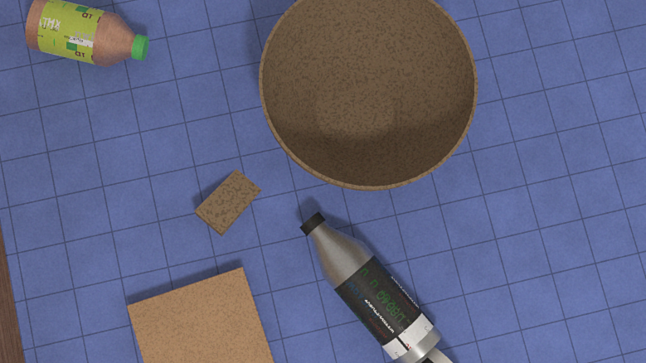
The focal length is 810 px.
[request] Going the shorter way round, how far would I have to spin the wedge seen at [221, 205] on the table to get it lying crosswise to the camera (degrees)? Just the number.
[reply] 51
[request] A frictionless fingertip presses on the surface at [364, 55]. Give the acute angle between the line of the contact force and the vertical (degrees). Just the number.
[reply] 49
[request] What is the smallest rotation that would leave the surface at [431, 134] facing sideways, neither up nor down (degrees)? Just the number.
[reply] 32
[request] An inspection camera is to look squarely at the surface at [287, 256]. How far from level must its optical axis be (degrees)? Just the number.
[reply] 90
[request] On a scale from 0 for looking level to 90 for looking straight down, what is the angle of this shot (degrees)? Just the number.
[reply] 79
